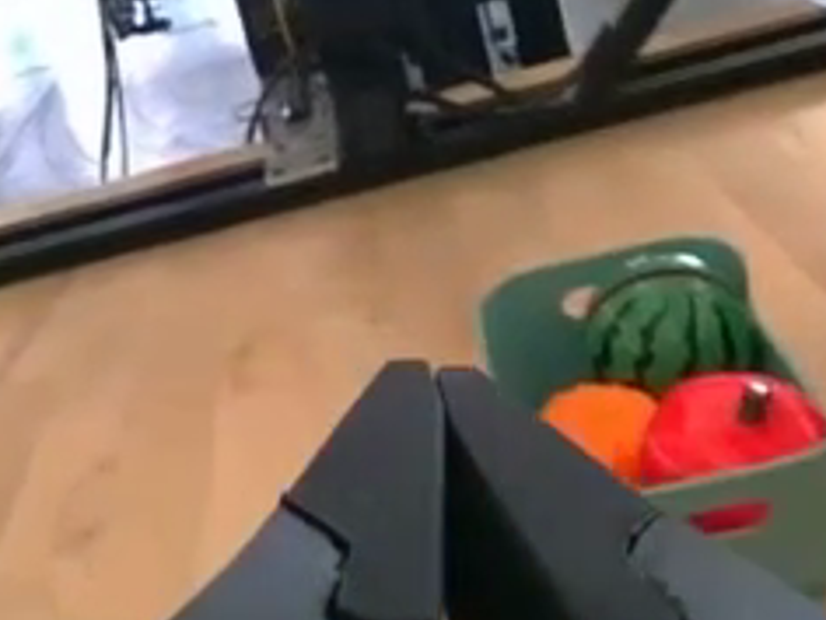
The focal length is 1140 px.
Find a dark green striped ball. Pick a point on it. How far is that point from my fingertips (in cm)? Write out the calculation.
Where the fingertips would meet: at (447, 428), depth ≈ 11.0 cm
Dark green striped ball: at (670, 327), depth ≈ 39.9 cm
Forward = object depth - fingertip depth = 39.9 - 11.0 = 28.9 cm
Right of the fingertips ≈ 10.5 cm
Down from the fingertips ≈ 1.5 cm
Straight-line distance = √(forward² + right² + down²) = √(28.9² + 10.5² + 1.5²) = 30.8 cm
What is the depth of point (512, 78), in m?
0.86
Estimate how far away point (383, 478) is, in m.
0.08
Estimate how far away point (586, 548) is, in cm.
6.9
